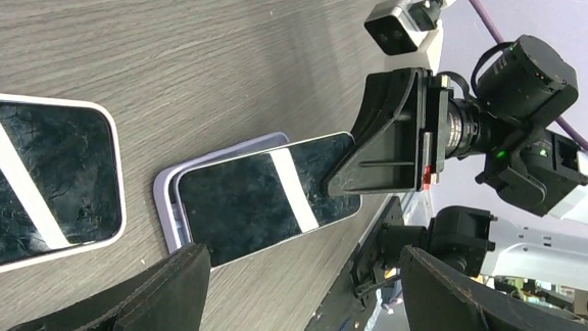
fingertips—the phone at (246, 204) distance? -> roughly 5.4 inches
